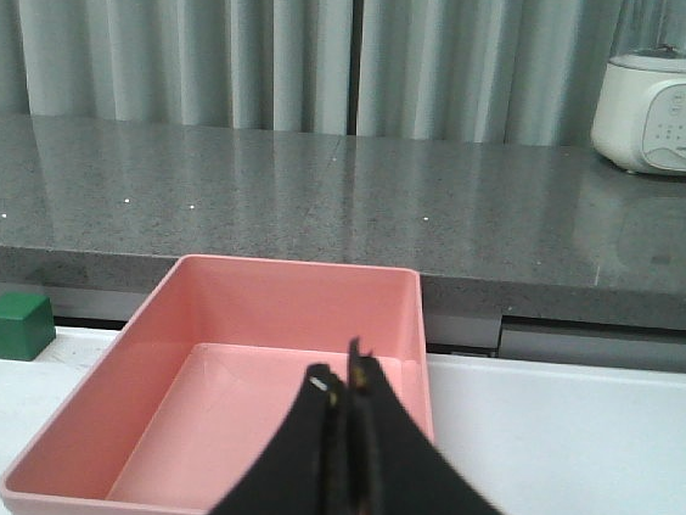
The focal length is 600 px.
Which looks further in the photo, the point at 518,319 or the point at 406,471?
the point at 518,319

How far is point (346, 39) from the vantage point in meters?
1.12

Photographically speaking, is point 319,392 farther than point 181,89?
No

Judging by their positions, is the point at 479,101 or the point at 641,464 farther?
the point at 479,101

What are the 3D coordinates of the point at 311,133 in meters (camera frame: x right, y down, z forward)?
(-0.061, -0.246, 1.179)

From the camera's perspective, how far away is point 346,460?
0.330ft

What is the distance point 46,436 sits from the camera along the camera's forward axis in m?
0.37

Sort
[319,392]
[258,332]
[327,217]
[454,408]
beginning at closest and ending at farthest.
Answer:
[319,392], [454,408], [258,332], [327,217]

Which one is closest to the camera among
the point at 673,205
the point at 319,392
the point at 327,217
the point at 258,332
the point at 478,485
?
the point at 319,392

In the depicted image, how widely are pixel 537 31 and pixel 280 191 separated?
625mm

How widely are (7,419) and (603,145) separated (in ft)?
3.10

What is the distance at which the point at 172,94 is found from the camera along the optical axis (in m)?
1.22

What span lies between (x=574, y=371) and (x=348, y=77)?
0.74 m

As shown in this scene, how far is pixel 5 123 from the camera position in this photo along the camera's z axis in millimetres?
1099

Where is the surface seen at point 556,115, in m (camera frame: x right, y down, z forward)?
(0.407, -0.272, 1.151)

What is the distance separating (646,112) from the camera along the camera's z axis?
3.023ft

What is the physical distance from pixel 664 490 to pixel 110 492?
43.3cm

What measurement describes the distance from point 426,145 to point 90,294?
68.8 cm

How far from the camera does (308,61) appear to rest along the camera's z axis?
3.853ft

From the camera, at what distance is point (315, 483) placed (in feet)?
0.24

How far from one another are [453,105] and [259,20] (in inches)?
16.16

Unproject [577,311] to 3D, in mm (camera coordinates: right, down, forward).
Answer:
(238, 54, 618)

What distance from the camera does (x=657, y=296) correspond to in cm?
60.5
